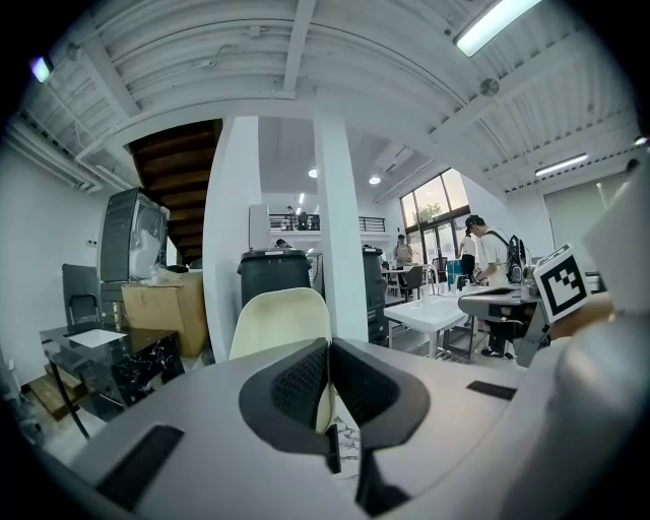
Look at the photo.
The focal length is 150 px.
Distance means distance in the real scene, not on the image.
Query: How far do you reckon the spot at (384,294) is from the spot at (319,277)?
Result: around 0.67 m
Query: Depth to the spot at (384,294), please.
Result: around 1.45 m
Query: Camera-to-spot at (251,235) range?
Result: around 2.09 m
Query: I need to know which of the spot at (420,255) and the spot at (235,203) is farther from the camera.
Result: the spot at (420,255)
Query: Which is further off, the spot at (196,250) or the spot at (319,277)?
Result: the spot at (196,250)
Query: What's the range from the camera to the spot at (433,185)?
Result: around 4.80 m
Query: Compute the norm of the vector from the spot at (196,250) to the spot at (420,255).
Result: around 6.89 m
